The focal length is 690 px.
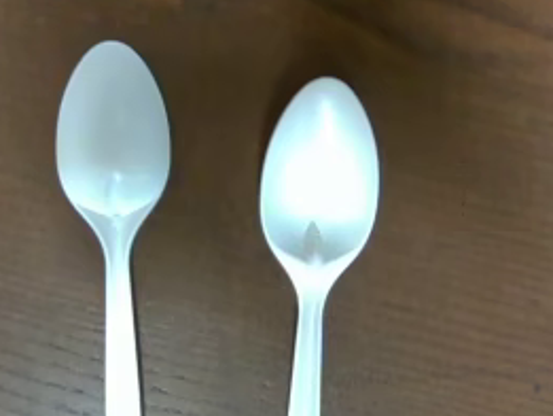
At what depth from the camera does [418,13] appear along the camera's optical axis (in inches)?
9.62

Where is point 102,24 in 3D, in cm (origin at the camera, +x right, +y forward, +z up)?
(-5.9, 23.1, 6.1)

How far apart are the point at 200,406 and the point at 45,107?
113 mm

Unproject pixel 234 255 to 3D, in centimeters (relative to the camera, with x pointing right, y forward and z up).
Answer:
(-1.5, 23.1, -1.6)

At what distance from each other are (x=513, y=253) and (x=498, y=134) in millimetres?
40

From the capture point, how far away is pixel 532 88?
0.811 feet

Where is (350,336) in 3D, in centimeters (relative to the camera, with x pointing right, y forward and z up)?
(2.4, 23.3, -4.3)

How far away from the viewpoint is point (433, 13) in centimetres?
24.5

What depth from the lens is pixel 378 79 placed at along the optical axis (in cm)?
24.1

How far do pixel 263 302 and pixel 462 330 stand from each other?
0.068 metres

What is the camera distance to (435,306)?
0.238 m

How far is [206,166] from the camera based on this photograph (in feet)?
0.760

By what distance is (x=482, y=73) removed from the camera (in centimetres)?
24.6

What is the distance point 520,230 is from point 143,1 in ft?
0.485

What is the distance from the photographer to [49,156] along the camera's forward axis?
0.226 m

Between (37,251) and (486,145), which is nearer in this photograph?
(37,251)

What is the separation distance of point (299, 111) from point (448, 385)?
0.104 metres

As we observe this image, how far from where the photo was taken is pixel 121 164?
0.220 meters

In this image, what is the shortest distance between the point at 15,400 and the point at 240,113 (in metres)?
0.122
